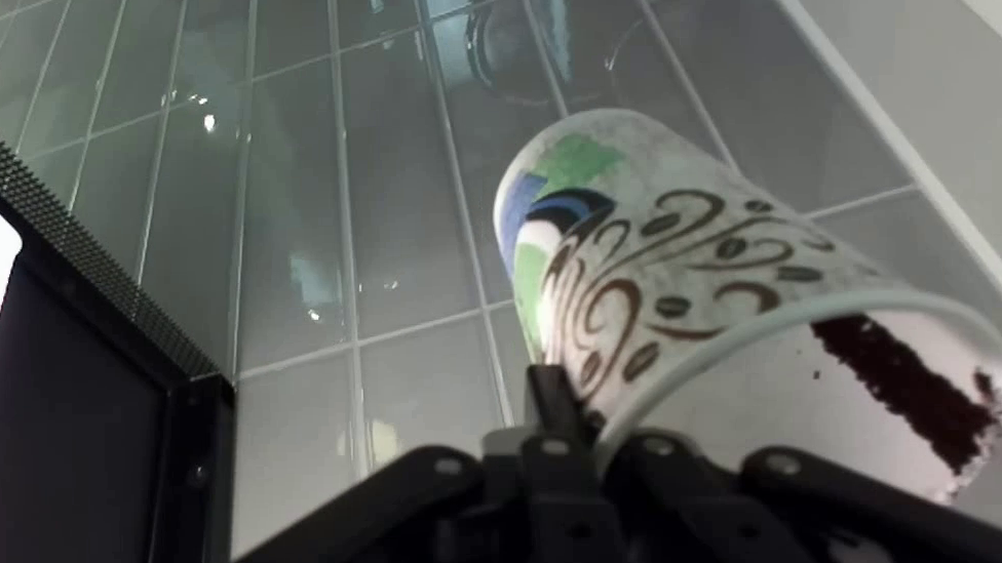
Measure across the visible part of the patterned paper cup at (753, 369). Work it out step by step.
Actual span ≈ 12.1 cm
Opposite edges: (495, 216), (955, 490)
Span in the image = √((955 - 495)² + (490 - 216)²) = 535 px
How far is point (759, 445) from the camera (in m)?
0.169
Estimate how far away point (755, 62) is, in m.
0.636
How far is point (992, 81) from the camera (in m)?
0.526
